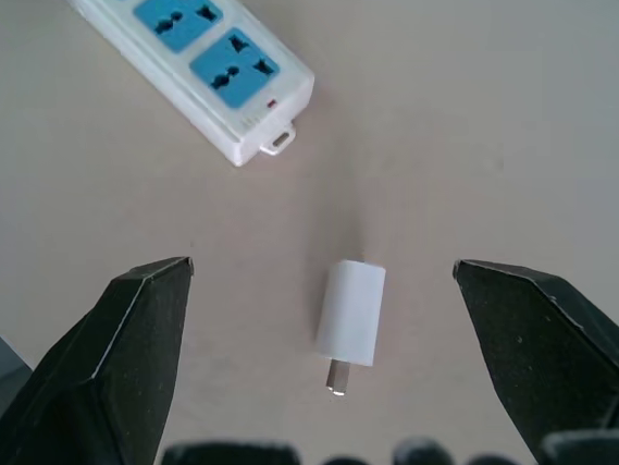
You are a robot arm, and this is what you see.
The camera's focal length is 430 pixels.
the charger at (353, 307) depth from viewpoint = 0.217 m
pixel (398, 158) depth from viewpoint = 0.262 m
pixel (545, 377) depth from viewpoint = 0.073 m
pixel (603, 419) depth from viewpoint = 0.062 m
